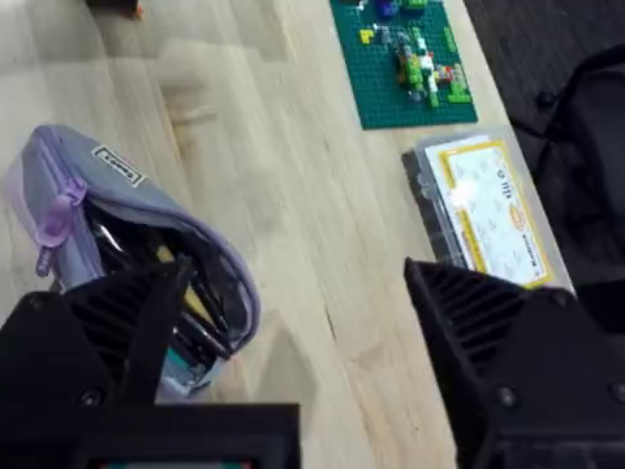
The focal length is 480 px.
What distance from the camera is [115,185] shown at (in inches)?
12.14

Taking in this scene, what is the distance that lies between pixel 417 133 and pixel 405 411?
0.950ft

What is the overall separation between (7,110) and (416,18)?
442 millimetres

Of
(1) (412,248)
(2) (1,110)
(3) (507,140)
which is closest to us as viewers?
(2) (1,110)

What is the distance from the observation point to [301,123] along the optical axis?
47.3 cm

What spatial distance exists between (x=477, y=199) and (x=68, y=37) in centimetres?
41.2

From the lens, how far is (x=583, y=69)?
1.37m

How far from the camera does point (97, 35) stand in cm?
40.9

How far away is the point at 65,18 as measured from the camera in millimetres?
401

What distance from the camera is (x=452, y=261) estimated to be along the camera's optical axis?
482 mm

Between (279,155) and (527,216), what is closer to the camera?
(279,155)

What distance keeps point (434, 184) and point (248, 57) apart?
22.3 cm

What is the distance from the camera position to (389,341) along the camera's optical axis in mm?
457

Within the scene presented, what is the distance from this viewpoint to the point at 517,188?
52.1 cm

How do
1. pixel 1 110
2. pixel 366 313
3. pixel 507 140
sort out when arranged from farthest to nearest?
pixel 507 140
pixel 366 313
pixel 1 110

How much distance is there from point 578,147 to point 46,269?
145.4cm

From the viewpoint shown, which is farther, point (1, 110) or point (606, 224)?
point (606, 224)

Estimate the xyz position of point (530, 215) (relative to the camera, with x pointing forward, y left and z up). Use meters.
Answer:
(0.520, -0.233, 0.020)

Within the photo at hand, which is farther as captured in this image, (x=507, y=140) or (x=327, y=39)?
(x=507, y=140)

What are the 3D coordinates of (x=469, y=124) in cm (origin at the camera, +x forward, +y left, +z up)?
(56.4, -18.3, 12.9)

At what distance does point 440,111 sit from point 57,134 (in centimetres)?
40.2

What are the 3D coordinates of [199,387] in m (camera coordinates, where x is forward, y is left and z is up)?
(0.342, 0.081, -0.111)

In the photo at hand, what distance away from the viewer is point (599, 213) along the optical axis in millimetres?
1926
